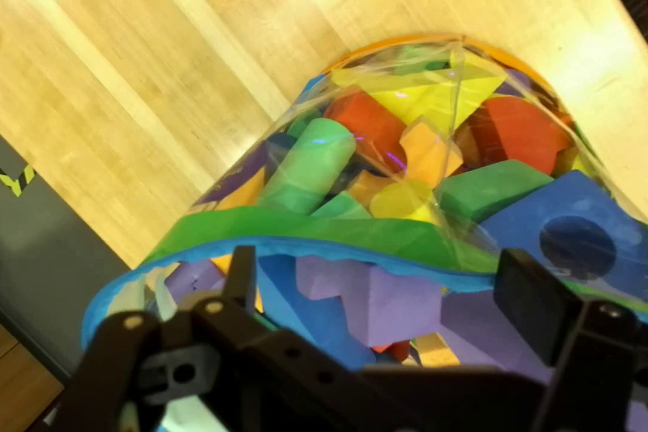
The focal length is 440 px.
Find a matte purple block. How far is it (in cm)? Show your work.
Pixel: (196, 276)
Edges: (167, 287), (218, 269)
Span in the image = sqrt((218 - 167)**2 + (287 - 269)**2) = 54 px
Real span ~ 3.9 cm
Depth = focal length * real span / span in the image = 440 * 3.9 / 54 = 31.8 cm
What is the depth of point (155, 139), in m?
0.507
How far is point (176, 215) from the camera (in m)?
0.547
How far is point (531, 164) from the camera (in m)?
0.320
